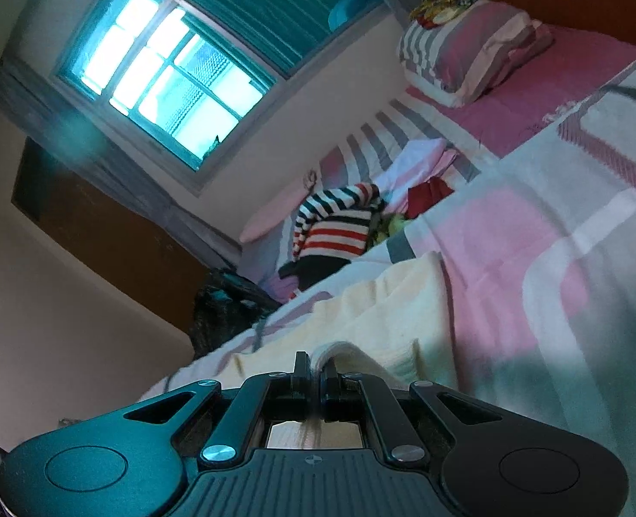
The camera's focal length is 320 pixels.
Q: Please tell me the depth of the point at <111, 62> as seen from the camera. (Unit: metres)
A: Around 1.417 metres
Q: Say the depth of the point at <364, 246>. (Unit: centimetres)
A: Around 76.4 centimetres
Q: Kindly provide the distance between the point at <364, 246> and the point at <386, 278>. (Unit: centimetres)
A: Around 46.3 centimetres
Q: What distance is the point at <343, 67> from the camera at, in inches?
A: Around 57.4 inches
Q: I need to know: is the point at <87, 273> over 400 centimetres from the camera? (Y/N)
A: N
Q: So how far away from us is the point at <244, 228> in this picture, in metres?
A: Around 1.969 metres
